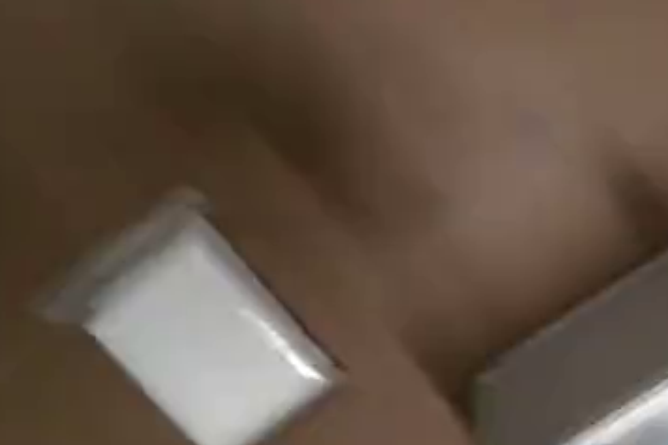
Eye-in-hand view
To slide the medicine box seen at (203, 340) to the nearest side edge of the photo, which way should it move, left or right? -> Left.
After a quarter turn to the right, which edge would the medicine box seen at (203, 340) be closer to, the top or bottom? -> Top.
